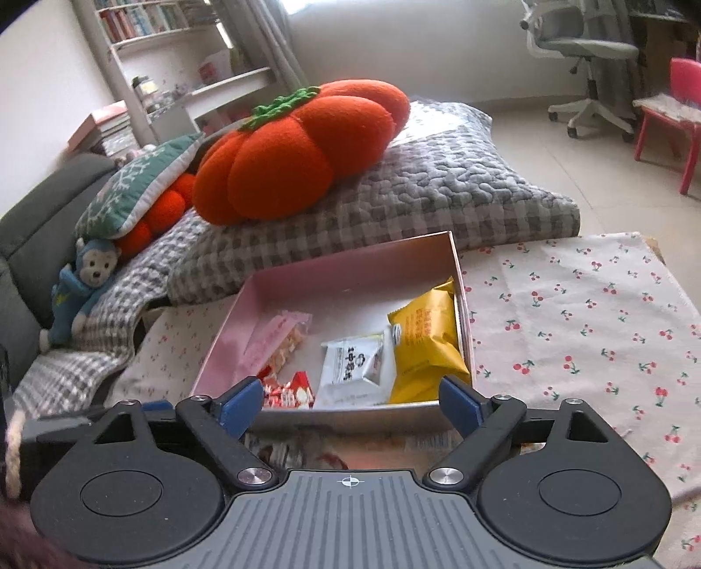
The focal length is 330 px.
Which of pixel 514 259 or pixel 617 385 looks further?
pixel 514 259

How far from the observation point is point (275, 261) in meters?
0.44

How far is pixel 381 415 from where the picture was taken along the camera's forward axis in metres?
0.22

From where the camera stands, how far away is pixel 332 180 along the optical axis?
1.266 ft

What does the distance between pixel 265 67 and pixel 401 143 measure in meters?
1.65

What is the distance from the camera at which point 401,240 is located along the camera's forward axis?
1.137ft

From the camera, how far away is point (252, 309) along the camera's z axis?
39.7cm

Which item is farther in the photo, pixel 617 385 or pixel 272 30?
pixel 272 30

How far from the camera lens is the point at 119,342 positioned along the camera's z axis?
466mm

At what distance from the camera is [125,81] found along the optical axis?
99.9cm

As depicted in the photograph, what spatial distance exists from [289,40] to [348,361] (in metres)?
2.17

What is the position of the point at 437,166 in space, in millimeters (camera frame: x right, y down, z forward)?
(112, -177, 391)

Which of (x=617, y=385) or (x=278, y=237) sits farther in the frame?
(x=278, y=237)

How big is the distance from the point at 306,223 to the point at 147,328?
355 millimetres

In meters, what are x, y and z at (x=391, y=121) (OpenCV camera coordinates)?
(0.053, -0.239, 0.385)

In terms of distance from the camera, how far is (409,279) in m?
0.36

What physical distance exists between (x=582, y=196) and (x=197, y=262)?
3.778 feet
